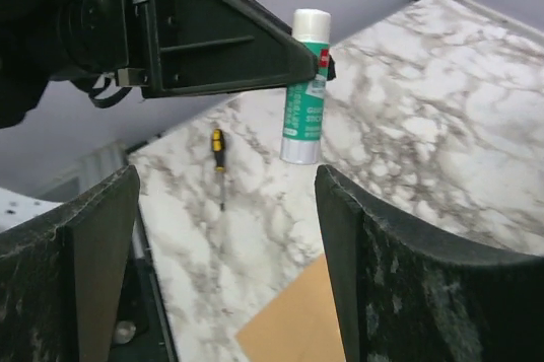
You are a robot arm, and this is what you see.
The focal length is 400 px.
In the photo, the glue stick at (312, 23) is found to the right of the gripper.
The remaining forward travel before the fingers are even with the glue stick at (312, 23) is 73 millimetres.
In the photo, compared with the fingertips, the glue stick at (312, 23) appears higher.
